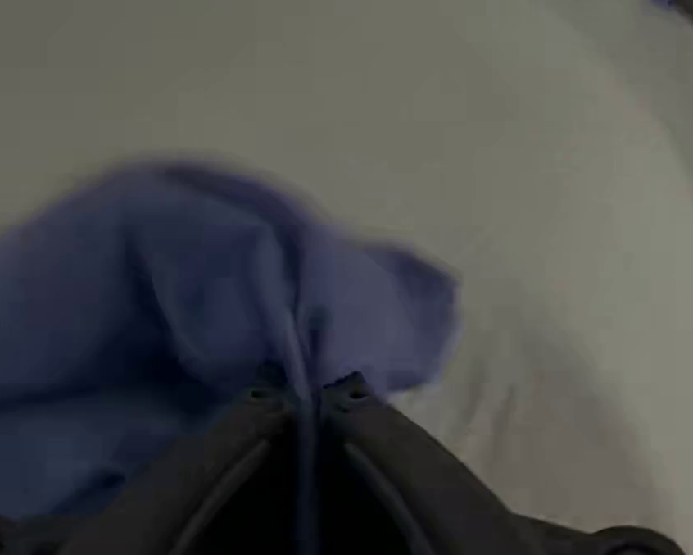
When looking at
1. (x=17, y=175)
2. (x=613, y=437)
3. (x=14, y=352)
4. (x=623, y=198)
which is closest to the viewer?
(x=14, y=352)

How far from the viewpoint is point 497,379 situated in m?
0.20

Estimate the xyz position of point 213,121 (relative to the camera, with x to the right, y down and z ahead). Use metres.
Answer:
(-0.066, -0.076, 0.214)

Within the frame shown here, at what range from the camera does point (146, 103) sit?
20.6 centimetres

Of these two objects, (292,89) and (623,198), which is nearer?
(292,89)

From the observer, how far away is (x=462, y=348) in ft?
0.66

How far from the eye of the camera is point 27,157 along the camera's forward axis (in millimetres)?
174

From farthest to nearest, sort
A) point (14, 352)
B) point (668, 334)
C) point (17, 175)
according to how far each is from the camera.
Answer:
point (668, 334), point (17, 175), point (14, 352)

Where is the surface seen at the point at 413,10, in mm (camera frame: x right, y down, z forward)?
(54, -200, 310)

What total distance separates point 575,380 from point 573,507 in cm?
6.2

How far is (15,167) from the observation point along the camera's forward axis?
6.70 inches

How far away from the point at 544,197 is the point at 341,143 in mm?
125

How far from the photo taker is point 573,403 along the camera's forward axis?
20.8 centimetres

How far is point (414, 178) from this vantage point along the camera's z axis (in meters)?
0.23

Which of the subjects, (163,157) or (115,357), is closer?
(115,357)

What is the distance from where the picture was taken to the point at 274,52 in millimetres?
248

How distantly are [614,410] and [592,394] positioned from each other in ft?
0.06

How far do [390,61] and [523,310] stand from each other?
172 millimetres

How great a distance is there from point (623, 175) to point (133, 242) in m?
0.32

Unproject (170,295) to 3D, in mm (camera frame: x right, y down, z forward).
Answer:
(-53, 7, 136)

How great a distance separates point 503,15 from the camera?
1.126ft

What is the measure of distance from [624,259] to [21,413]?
0.31 m

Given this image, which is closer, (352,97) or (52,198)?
(52,198)
